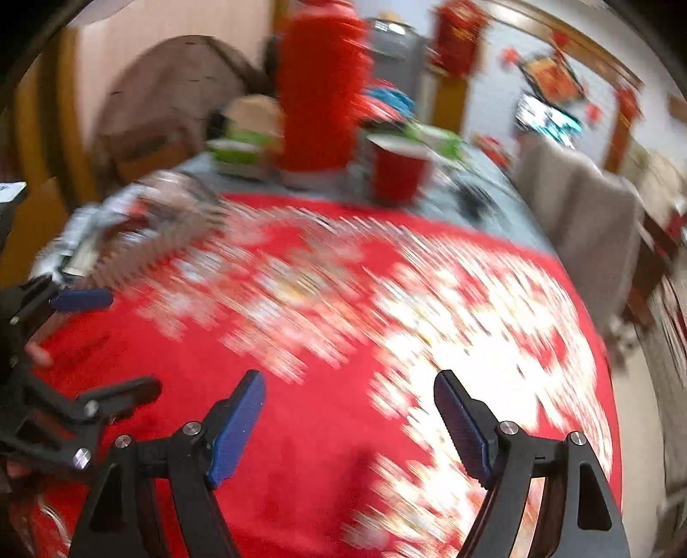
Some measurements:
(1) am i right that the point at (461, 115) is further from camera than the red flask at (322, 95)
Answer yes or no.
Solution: Yes
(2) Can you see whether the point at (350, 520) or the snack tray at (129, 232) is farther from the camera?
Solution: snack tray at (129, 232)
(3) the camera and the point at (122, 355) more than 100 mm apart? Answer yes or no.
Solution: Yes
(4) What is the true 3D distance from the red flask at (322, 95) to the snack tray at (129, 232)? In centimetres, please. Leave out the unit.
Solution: 30.2
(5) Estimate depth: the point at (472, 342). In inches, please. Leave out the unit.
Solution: 7.8
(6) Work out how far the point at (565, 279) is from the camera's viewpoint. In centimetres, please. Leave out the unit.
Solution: 27.4
